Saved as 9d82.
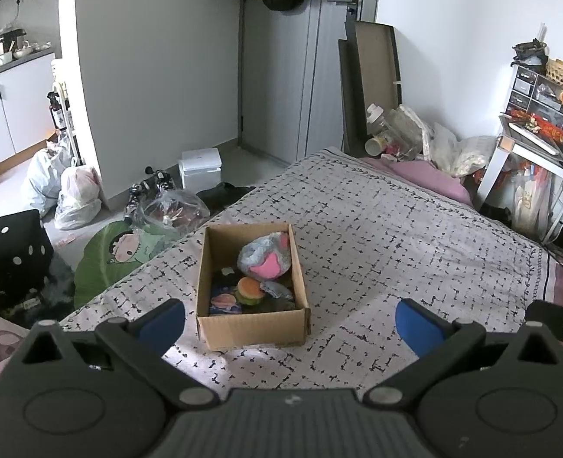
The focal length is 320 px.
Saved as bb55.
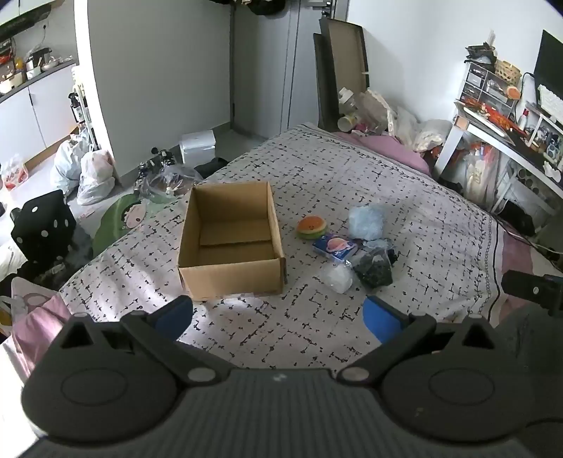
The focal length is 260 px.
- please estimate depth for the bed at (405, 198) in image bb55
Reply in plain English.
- The bed at (405, 198) in image bb55 sits about 62 centimetres away.
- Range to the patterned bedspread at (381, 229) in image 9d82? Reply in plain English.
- Close to 70 centimetres.
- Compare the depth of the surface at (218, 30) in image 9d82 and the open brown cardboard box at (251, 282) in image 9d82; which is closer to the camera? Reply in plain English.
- The open brown cardboard box at (251, 282) in image 9d82 is nearer.
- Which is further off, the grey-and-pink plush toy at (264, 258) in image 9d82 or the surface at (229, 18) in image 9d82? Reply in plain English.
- I'd go with the surface at (229, 18) in image 9d82.
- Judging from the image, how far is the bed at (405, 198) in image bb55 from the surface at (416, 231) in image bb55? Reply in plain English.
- I'd say 13 centimetres.
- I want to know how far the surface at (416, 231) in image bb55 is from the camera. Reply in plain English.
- 53 centimetres.
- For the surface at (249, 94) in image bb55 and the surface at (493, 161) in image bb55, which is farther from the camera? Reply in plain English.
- The more distant is the surface at (249, 94) in image bb55.
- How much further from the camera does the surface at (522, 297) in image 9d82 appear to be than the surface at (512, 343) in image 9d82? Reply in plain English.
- By about 47 centimetres.
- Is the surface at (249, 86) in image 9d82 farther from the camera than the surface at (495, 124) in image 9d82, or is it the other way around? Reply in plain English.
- The more distant is the surface at (249, 86) in image 9d82.
